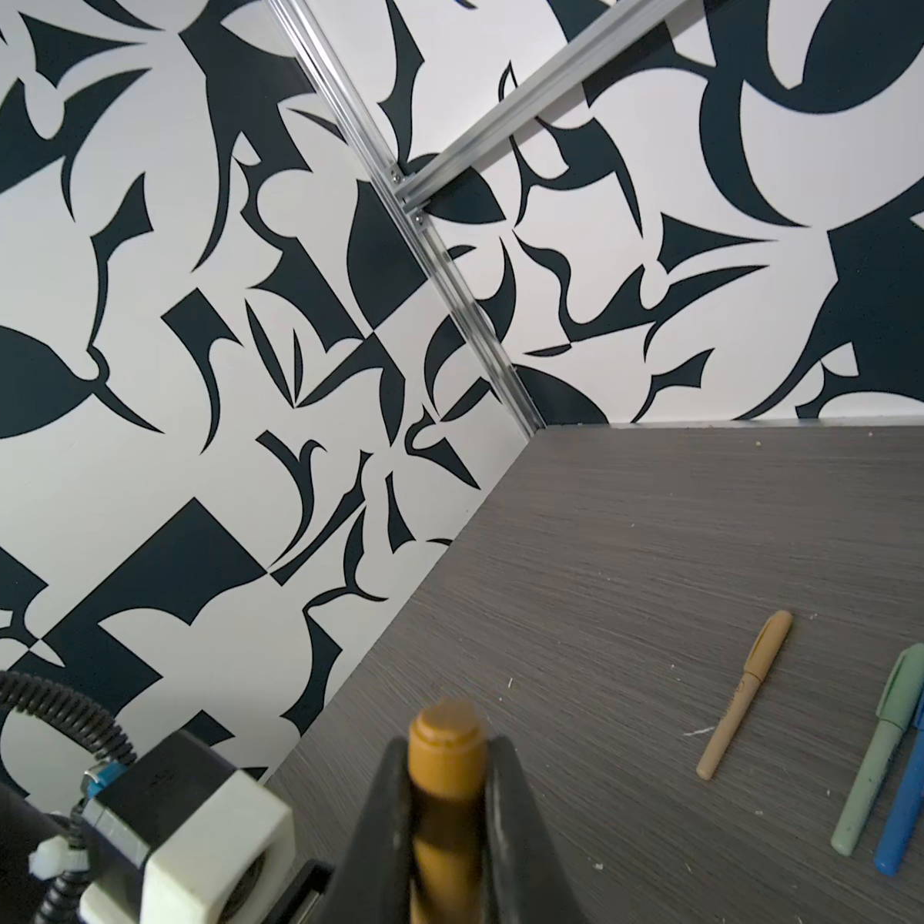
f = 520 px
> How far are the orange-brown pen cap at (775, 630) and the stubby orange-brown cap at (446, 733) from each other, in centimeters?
Around 42.0 centimeters.
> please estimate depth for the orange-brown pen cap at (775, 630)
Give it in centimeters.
Around 40.2 centimeters.
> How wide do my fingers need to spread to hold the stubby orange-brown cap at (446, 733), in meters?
Around 0.012 meters.
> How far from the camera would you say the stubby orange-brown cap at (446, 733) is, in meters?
Around 0.079 meters.
